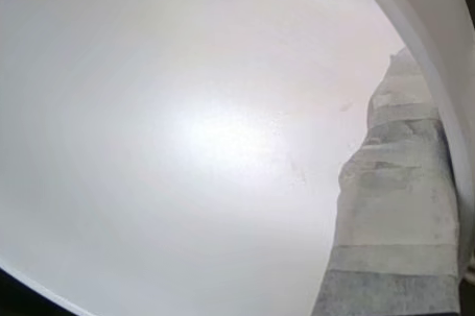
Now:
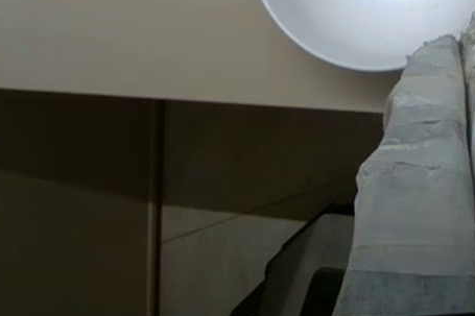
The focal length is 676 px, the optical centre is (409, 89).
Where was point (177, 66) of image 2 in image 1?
out of view
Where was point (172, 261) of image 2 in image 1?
out of view
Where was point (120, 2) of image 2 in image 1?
out of view
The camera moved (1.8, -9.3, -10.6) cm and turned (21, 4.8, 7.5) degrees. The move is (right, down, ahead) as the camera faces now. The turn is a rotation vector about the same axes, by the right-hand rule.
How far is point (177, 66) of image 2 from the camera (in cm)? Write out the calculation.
Same point in image 1: out of view, so can't triangulate
Depth ~ 36.4 cm
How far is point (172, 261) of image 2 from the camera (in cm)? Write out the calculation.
Same point in image 1: out of view, so can't triangulate
Depth ~ 144.5 cm
